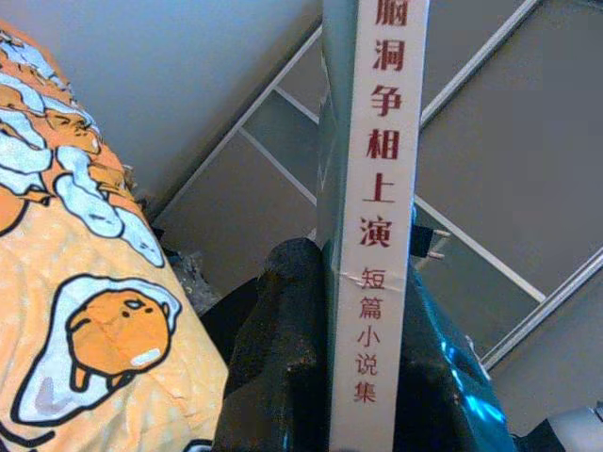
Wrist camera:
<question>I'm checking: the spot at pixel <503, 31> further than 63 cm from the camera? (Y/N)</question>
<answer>Y</answer>
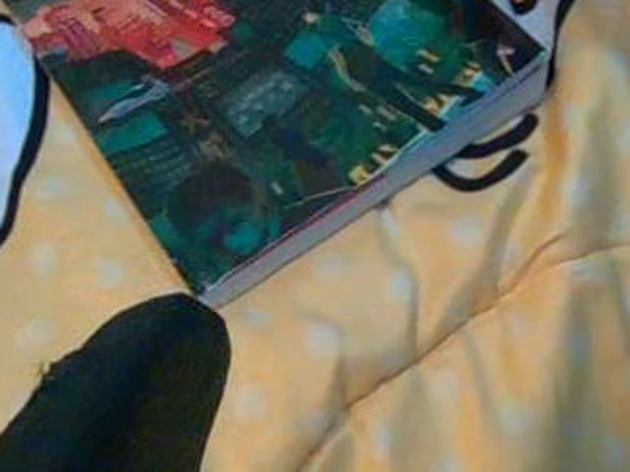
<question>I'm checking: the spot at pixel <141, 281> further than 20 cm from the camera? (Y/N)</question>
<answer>Y</answer>
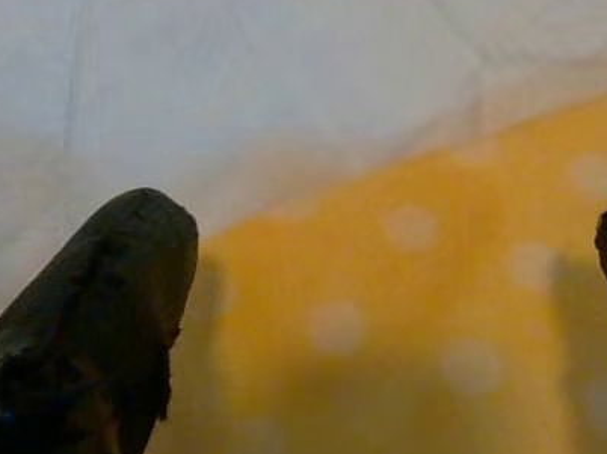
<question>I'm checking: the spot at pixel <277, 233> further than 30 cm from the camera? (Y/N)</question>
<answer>N</answer>
